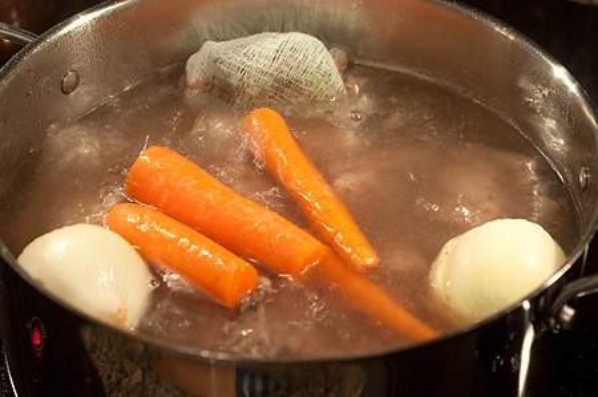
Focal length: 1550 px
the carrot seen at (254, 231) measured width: 31 mm
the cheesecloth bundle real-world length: 100 mm
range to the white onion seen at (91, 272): 826 mm
